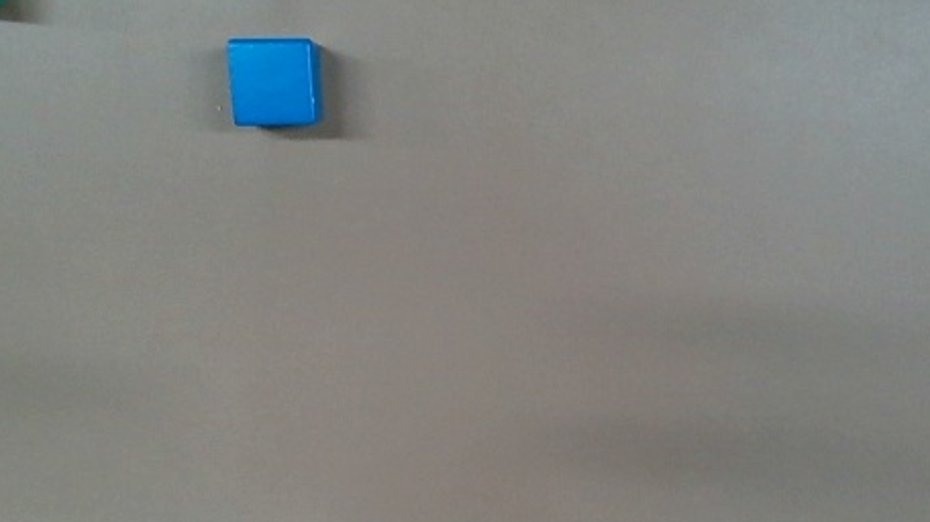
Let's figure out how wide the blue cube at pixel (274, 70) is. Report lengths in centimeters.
The blue cube at pixel (274, 70): about 5.3 cm.
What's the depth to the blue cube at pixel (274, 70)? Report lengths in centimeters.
The camera is 46.7 cm from the blue cube at pixel (274, 70).
